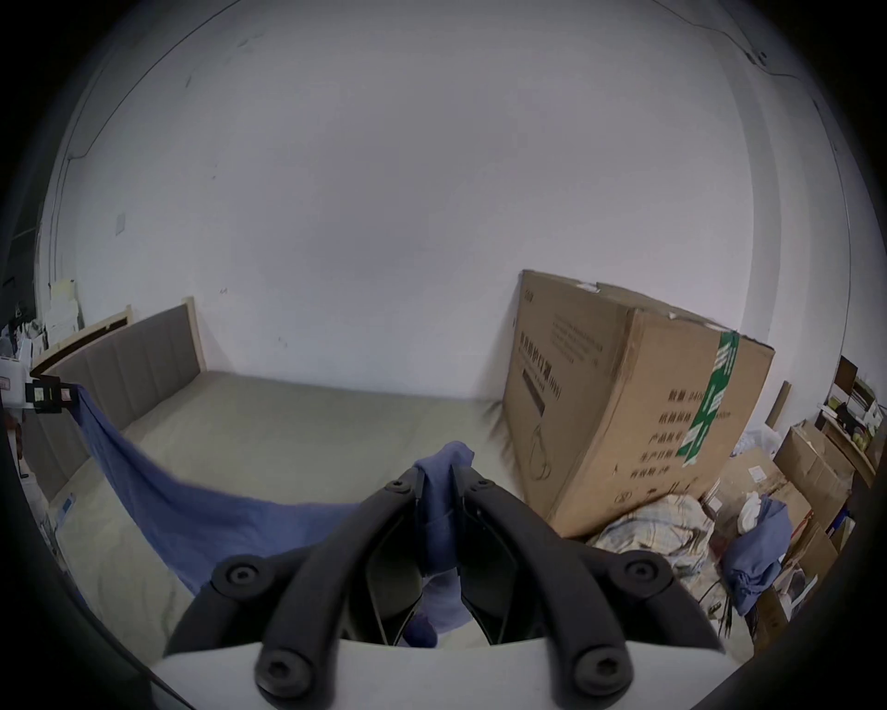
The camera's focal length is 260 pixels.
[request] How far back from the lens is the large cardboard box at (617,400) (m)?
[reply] Roughly 0.315 m.
